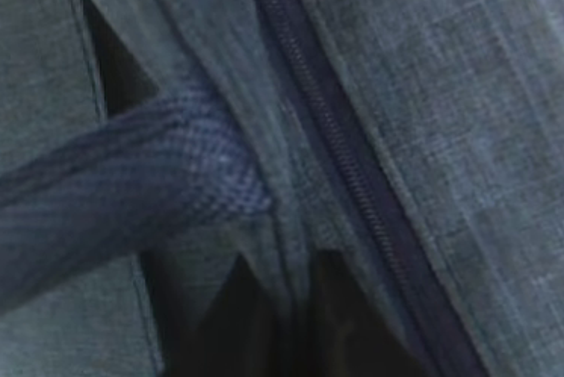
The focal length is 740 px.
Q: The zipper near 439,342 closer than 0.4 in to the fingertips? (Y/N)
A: N.
